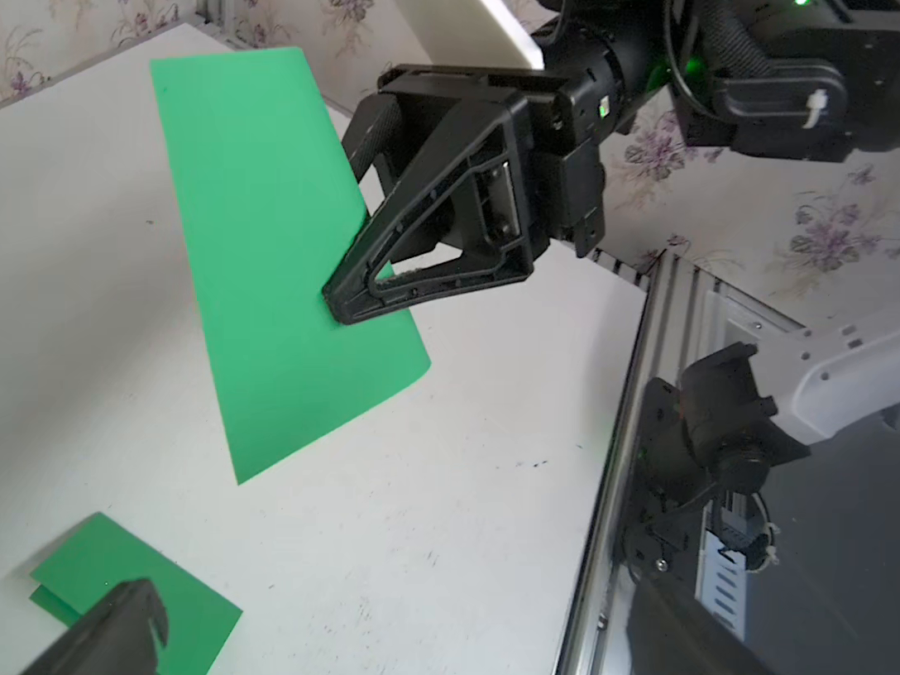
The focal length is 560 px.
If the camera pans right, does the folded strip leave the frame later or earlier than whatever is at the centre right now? Earlier
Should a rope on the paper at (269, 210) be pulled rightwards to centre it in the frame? Yes
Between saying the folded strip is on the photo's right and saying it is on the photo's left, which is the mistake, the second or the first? The first
